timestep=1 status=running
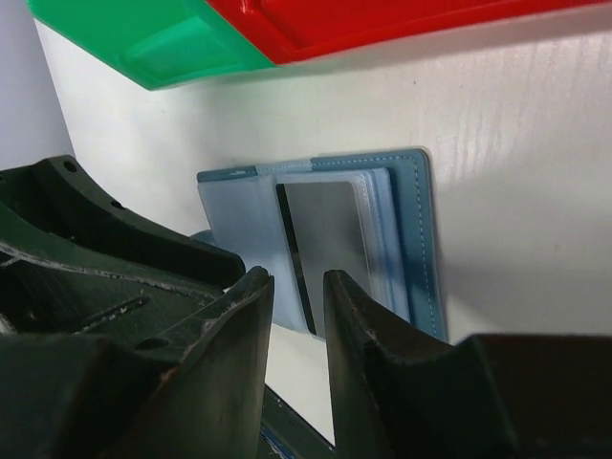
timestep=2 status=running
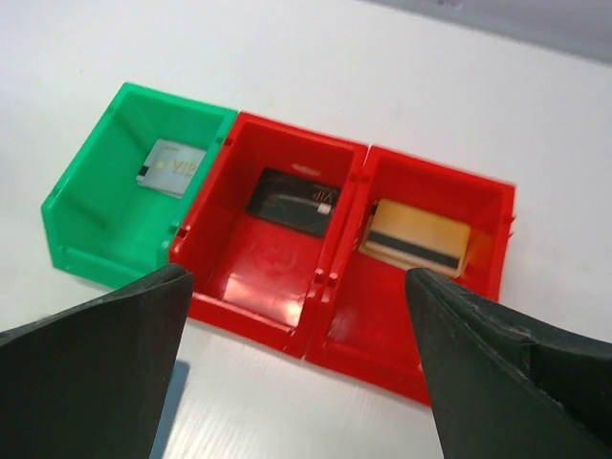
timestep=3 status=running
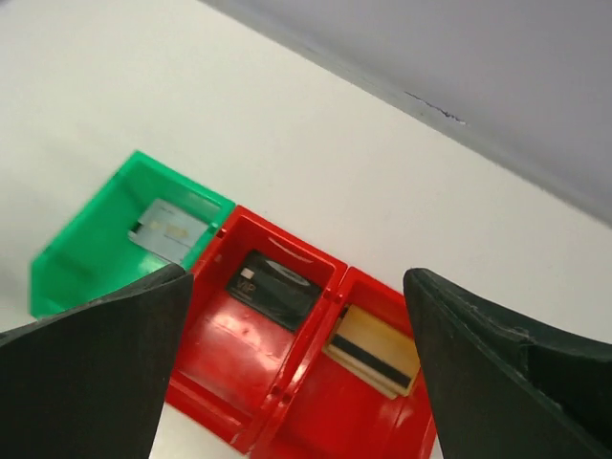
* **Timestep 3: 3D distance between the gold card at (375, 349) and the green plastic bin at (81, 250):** 11.8 inches
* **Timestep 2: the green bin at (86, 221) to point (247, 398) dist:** 8.5 inches
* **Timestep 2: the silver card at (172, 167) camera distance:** 15.5 inches
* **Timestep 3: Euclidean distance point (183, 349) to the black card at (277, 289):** 4.3 inches
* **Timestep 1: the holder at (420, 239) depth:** 5.5 inches
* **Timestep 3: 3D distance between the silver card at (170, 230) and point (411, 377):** 11.5 inches
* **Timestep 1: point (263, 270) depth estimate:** 5.2 inches
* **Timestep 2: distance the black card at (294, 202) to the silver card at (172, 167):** 5.3 inches
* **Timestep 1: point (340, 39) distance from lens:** 4.2 inches
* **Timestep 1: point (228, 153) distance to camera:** 9.0 inches
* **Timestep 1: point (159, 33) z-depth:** 6.1 inches
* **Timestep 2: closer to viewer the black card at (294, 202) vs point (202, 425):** point (202, 425)
